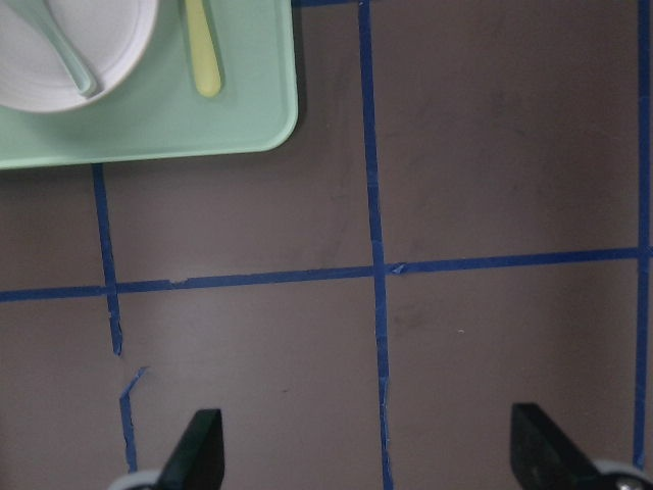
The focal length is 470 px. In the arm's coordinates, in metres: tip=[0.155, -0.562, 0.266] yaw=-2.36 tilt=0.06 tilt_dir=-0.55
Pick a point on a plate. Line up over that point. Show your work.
Plate: pixel (113, 52)
Going straight down, the gripper lands at: (349, 296)
Gap right in the picture: about -0.192 m
Gap up in the picture: about 0.211 m
Picture right, in the arm's axes = (cos(yaw), sin(yaw)) = (cos(-2.36), sin(-2.36)) = (-0.710, -0.704)
Picture up, in the arm's axes = (-sin(yaw), cos(yaw)) = (0.704, -0.710)
Move = gap right * picture right + gap up * picture up = -0.192 * (-0.710, -0.704) + 0.211 * (0.704, -0.710) = (0.285, -0.015) m
Target = tip + move = (0.155, -0.562) + (0.285, -0.015) = (0.440, -0.577) m
Distance to move = sqrt(0.285^2 + (-0.015)^2) = 0.285 m
Lined up to begin with (within 0.02 m)? 0.285 >= 0.02, so no
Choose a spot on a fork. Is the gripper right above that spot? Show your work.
Fork: pixel (201, 52)
Going straight down, the gripper lands at: (349, 296)
Gap right in the picture: about -0.119 m
Gap up in the picture: about 0.211 m
Picture right, in the arm's axes = (cos(yaw), sin(yaw)) = (cos(-2.36), sin(-2.36)) = (-0.710, -0.704)
Picture up, in the arm's axes = (-sin(yaw), cos(yaw)) = (0.704, -0.710)
Move = gap right * picture right + gap up * picture up = -0.119 * (-0.710, -0.704) + 0.211 * (0.704, -0.710) = (0.233, -0.066) m
Target = tip + move = (0.155, -0.562) + (0.233, -0.066) = (0.388, -0.628) m
Distance to move = sqrt(0.233^2 + (-0.066)^2) = 0.242 m
Lined up (within 0.02 m)? 0.242 >= 0.02, so no
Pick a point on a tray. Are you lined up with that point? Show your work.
Tray: pixel (205, 134)
Going straight down, the gripper lands at: (349, 296)
Gap right in the picture: about -0.121 m
Gap up in the picture: about 0.146 m
Picture right, in the arm's axes = (cos(yaw), sin(yaw)) = (cos(-2.36), sin(-2.36)) = (-0.710, -0.704)
Picture up, in the arm's axes = (-sin(yaw), cos(yaw)) = (0.704, -0.710)
Move = gap right * picture right + gap up * picture up = -0.121 * (-0.710, -0.704) + 0.146 * (0.704, -0.710) = (0.189, -0.018) m
Target = tip + move = (0.155, -0.562) + (0.189, -0.018) = (0.344, -0.580) m
Distance to move = sqrt(0.189^2 + (-0.018)^2) = 0.190 m
Lined up (within 0.02 m)? 0.190 >= 0.02, so no
